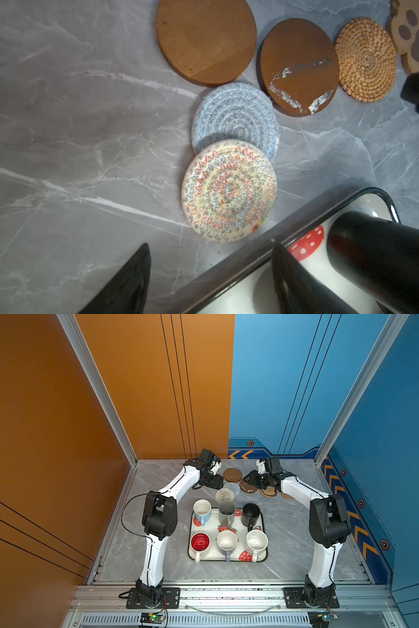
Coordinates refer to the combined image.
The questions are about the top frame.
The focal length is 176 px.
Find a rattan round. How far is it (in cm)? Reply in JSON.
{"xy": [365, 60], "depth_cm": 24.1}
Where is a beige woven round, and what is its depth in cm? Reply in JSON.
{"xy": [228, 190], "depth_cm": 18.9}
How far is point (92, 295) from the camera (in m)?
0.17
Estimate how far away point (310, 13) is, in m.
0.23
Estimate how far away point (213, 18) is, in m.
0.19
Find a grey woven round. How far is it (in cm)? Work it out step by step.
Location: (235, 117)
Edges: (195, 114), (278, 124)
Span in pixels = √((278 - 195)² + (124 - 114)²) = 84 px
Actual span ≈ 9.9 cm
Distance = focal length · actual span / span in pixels = 176 · 9.9 / 84 = 20.7 cm
